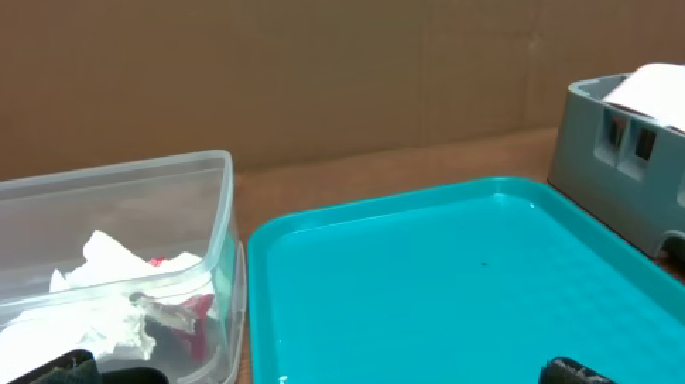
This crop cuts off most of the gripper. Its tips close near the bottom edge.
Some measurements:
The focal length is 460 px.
Query: How far ahead of the fingertips is the dish rack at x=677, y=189, measured along the gripper's pointing direction?
Result: 247 millimetres.
Query: Can you see if the dish rack is left of the fingertips?
Result: no
